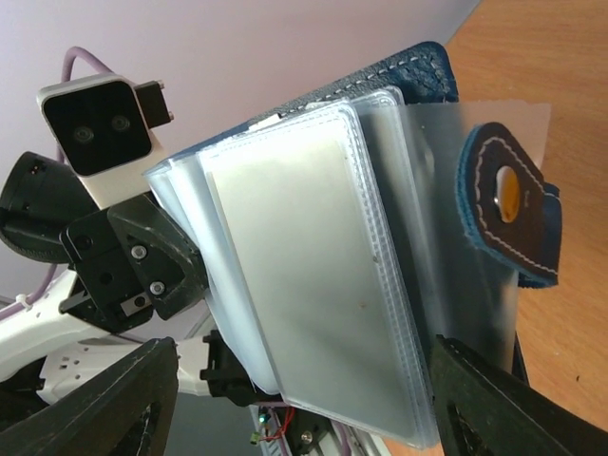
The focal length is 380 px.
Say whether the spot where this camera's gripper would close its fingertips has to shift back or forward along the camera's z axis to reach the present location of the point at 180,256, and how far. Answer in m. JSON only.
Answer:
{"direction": "forward", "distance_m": 0.051}

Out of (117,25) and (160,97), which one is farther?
(117,25)

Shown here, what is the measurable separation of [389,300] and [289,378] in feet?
0.198

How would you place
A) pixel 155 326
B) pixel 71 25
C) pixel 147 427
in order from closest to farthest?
pixel 147 427 → pixel 71 25 → pixel 155 326

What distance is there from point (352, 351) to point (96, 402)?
2.65 inches

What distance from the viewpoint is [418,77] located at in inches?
3.41

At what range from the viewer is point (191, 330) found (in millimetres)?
813

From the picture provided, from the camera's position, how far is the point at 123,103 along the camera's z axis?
18.6 centimetres

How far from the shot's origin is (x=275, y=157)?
0.100 meters

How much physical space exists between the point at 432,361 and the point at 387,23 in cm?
72.9

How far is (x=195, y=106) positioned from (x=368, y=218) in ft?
1.985

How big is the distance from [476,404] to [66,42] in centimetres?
64.7

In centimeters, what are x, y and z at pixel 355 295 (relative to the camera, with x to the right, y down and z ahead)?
(1.4, 1.9, 9.9)

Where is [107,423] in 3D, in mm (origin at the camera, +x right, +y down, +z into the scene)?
(-32, 33, 62)

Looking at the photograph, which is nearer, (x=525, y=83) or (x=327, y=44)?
(x=525, y=83)

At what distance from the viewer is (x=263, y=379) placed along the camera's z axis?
0.146m

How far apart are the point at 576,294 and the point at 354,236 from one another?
0.369 m

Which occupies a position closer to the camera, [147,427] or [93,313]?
[147,427]

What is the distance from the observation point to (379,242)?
0.089m

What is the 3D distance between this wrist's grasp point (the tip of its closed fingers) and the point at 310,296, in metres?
0.020

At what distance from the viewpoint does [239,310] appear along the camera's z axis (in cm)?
13.5

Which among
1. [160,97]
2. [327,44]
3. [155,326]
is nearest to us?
[160,97]

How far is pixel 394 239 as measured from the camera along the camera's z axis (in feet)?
0.296

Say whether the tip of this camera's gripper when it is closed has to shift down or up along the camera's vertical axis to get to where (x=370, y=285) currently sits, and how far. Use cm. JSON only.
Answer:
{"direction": "up", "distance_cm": 1.9}

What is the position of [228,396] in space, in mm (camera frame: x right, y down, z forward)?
(-92, 216, 468)

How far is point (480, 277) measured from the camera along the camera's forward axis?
9.3cm

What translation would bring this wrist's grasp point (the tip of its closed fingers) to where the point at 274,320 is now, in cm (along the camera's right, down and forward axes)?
(-1.0, -0.2, 3.1)
